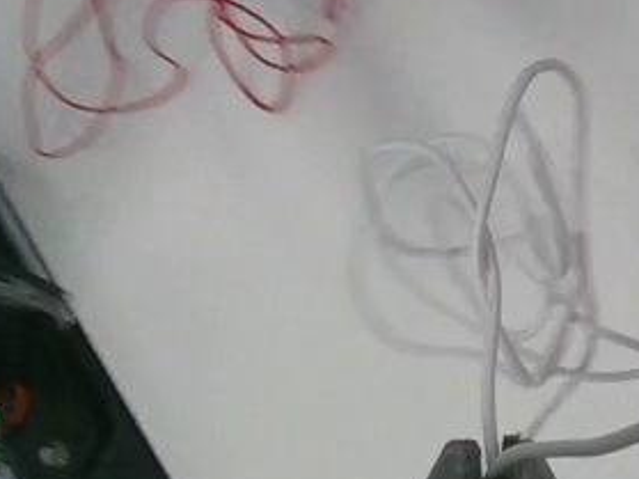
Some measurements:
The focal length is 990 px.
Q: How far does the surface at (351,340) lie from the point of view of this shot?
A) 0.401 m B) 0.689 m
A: A
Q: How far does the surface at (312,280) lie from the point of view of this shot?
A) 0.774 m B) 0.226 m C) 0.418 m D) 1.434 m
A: C
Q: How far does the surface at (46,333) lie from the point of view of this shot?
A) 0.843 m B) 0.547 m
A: B
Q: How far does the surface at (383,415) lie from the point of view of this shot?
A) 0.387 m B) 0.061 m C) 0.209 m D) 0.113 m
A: A
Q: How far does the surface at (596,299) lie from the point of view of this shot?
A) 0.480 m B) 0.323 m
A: B
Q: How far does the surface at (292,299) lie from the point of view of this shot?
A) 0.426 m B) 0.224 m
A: A
